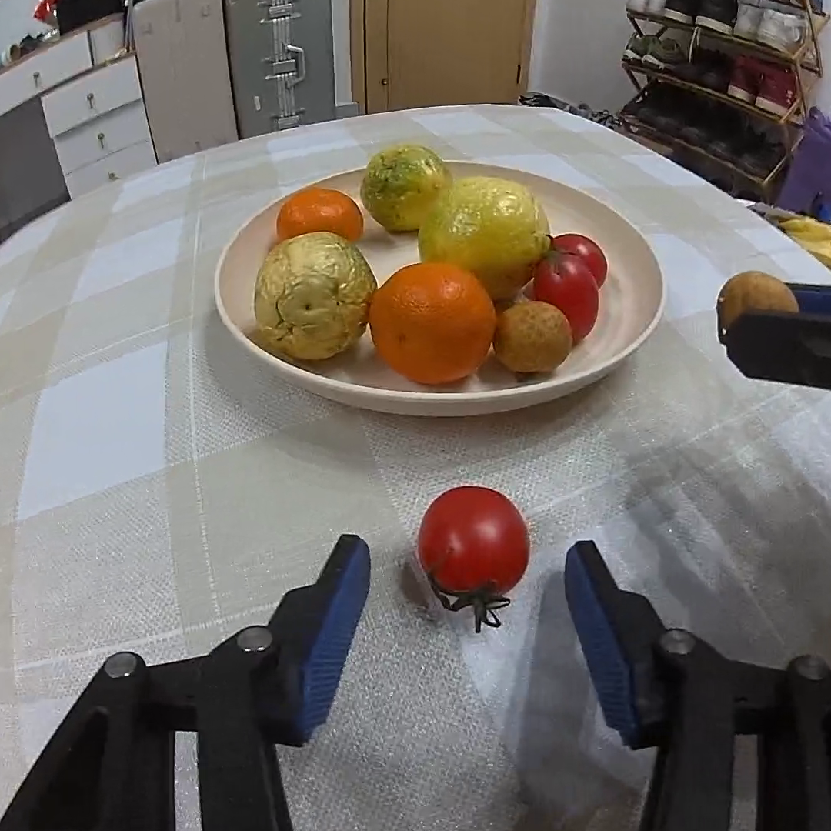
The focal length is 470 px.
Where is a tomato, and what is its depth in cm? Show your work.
Pixel: (473, 539)
Opposite edges: (419, 528), (521, 578)
Size in pixels = √((521 − 419)² + (578 − 528)²) = 114 px
Actual size ≈ 3.1 cm
Depth = focal length × actual size / size in pixels = 470 × 3.1 / 114 = 12.8 cm
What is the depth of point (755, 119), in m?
1.255
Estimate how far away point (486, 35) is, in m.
2.051
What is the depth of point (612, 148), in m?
0.453
